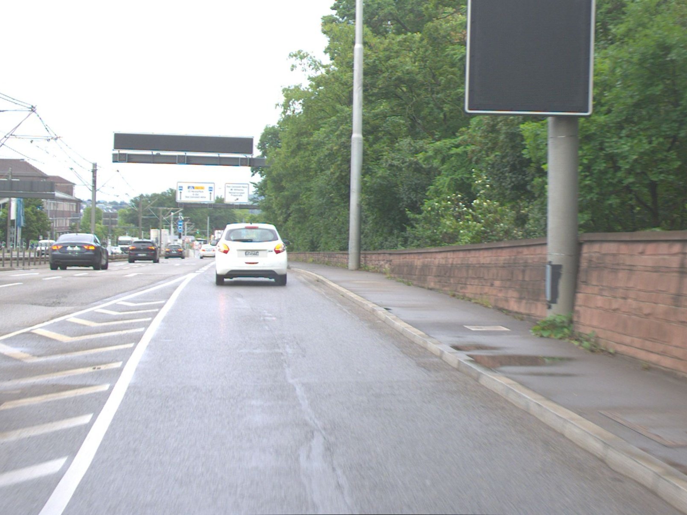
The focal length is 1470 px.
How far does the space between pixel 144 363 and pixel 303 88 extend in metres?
55.6

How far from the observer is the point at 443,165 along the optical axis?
145ft

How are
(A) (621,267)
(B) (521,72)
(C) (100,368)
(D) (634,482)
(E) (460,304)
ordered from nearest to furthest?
(D) (634,482) → (C) (100,368) → (A) (621,267) → (B) (521,72) → (E) (460,304)

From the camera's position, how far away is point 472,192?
35.6m

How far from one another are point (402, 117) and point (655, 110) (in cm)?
3356

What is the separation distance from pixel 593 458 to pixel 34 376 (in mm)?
6570

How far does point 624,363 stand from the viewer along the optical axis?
14.8 meters

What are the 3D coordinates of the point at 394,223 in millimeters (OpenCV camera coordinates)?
(1655, -1098, 47810)

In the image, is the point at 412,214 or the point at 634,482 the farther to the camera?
the point at 412,214

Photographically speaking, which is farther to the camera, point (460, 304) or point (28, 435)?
point (460, 304)

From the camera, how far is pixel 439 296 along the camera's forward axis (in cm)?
2665

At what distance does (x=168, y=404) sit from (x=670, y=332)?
4812 mm

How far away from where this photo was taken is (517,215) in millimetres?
33240

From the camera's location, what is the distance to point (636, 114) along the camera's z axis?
23900 millimetres

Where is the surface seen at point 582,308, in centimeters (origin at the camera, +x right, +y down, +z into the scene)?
(288, 61, 1768)

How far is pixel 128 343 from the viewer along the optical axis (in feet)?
57.5

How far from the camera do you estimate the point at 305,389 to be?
43.5 feet

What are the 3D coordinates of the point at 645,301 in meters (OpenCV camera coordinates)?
(3.04, 0.45, 14.78)

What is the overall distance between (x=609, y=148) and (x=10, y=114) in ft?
169

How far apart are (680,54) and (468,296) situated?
583cm

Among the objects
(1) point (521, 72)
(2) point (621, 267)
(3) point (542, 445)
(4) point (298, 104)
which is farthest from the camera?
(4) point (298, 104)

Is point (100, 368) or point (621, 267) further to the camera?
point (621, 267)

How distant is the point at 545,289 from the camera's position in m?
19.8
